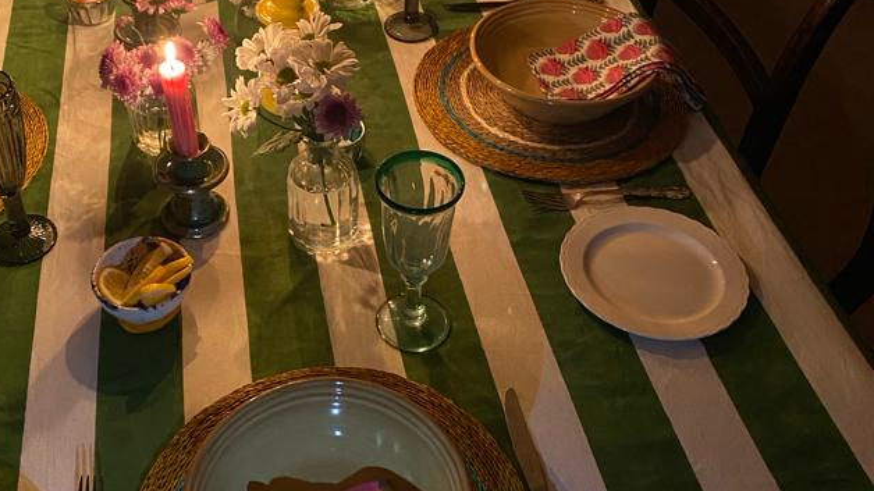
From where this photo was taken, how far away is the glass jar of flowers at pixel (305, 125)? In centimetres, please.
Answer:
126.2 cm.
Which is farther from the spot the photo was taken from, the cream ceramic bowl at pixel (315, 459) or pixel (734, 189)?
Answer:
Pixel (734, 189).
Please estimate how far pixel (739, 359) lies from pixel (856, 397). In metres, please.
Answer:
0.101 m.
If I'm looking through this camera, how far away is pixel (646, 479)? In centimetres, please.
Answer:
119.1 cm.
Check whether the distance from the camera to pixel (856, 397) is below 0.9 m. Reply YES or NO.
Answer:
NO.
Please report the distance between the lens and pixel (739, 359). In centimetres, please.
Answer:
127.8 cm.
